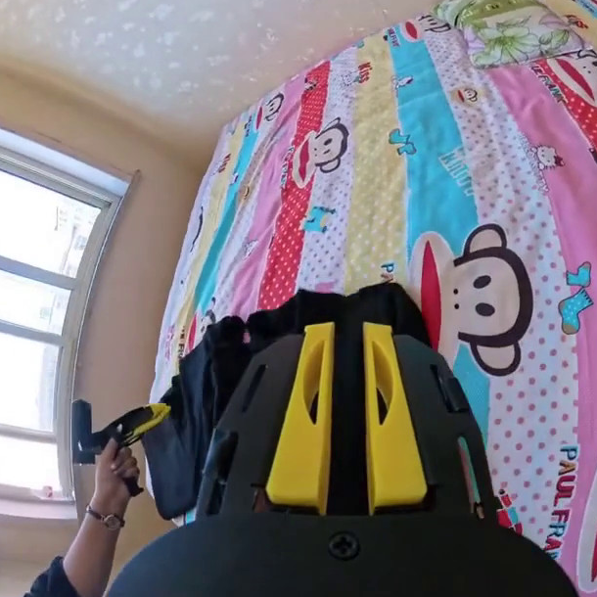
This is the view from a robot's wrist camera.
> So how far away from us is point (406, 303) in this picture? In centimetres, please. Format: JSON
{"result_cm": 42.2}
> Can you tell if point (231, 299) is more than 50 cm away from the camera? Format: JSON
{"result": true}
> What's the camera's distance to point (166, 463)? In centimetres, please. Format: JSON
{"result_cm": 83.3}
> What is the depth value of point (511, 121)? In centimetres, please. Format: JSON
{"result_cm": 40.0}
